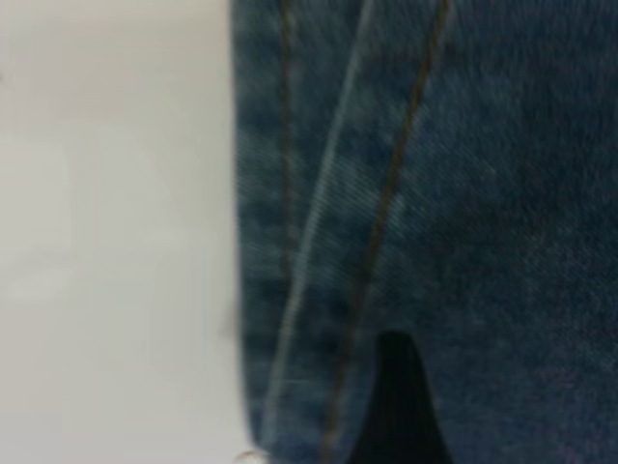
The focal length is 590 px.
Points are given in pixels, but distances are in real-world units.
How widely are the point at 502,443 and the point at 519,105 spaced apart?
8.0cm

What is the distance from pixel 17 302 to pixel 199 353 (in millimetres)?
53

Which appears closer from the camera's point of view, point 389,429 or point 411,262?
point 389,429

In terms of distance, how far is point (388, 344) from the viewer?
0.118 m

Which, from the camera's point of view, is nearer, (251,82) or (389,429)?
(389,429)

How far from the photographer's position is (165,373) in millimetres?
164

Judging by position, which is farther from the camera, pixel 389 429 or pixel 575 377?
pixel 575 377

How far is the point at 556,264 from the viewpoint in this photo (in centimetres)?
13.7

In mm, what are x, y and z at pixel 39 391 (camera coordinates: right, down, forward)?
(-79, 44, 171)

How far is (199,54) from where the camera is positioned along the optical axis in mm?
148

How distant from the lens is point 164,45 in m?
0.149

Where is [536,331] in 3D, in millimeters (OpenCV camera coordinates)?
(52, 22, 140)

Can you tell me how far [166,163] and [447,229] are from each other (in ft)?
0.240

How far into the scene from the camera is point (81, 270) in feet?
0.533

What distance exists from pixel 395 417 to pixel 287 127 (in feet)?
0.257

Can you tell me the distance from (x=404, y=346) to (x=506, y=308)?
36 mm

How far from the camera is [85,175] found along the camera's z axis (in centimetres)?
15.8

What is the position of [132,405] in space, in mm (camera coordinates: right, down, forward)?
(-51, 47, 168)

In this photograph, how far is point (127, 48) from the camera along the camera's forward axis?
0.495ft

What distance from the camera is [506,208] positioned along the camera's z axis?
0.138 metres

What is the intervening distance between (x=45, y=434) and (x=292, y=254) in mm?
93
